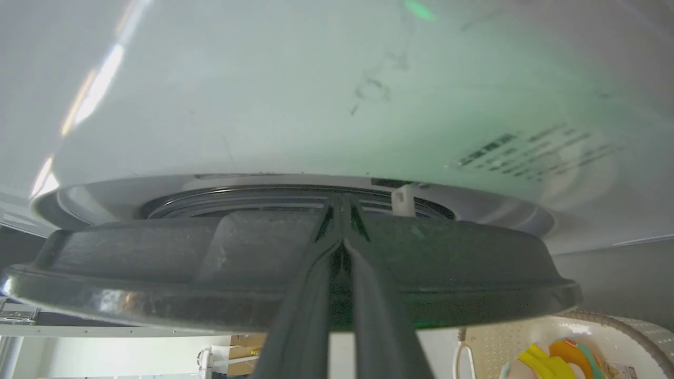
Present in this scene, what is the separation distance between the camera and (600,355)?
1.228ft

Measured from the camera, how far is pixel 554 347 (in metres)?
0.40

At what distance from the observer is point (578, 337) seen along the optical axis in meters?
0.41

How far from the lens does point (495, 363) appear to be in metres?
0.46

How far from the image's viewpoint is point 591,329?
1.287ft

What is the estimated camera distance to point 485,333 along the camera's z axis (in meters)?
0.47

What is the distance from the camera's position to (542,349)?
15.68 inches
